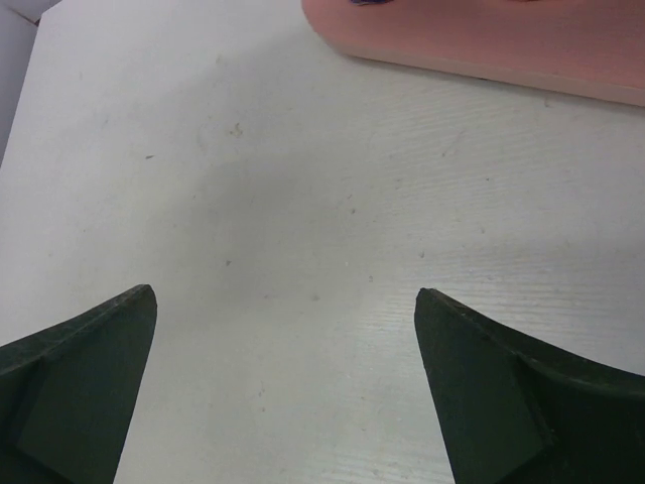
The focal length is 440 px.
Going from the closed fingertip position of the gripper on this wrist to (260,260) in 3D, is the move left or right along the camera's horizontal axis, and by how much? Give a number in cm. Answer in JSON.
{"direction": "left", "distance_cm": 3.7}

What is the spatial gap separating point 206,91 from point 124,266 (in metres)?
0.20

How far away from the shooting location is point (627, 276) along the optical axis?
0.746ft

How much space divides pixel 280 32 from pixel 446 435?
0.39 m

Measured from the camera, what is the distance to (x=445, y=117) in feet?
0.99

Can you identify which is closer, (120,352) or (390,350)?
(120,352)

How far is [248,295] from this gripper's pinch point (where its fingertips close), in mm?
204

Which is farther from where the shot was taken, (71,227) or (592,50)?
(71,227)

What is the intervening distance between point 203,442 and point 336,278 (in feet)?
0.54

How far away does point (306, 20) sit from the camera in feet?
1.30

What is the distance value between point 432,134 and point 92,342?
261 millimetres

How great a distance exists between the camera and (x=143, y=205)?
45.0cm

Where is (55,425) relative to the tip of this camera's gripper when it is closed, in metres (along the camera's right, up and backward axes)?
(-0.037, -0.017, 0.070)

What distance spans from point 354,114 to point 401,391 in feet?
0.67

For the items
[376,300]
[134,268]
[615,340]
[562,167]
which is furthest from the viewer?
[134,268]

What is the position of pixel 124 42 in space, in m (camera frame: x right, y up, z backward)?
(-0.267, 0.269, -0.569)

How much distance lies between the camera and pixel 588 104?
0.26m

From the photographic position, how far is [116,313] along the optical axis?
4.29 inches

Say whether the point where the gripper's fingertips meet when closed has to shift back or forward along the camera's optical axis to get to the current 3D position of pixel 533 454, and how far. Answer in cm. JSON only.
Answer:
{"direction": "back", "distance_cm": 7.2}

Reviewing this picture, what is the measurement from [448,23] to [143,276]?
1.111ft

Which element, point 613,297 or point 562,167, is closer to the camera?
point 613,297

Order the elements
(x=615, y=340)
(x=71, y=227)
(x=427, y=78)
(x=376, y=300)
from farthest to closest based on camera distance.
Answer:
1. (x=71, y=227)
2. (x=427, y=78)
3. (x=376, y=300)
4. (x=615, y=340)

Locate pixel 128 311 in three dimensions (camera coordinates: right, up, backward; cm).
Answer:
(-5.3, -1.9, -11.5)

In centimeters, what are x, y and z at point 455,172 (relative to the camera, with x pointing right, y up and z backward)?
(8.5, 4.4, -28.7)

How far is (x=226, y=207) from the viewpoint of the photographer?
385mm

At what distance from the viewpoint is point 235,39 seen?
44.4cm

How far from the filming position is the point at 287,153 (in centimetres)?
36.5
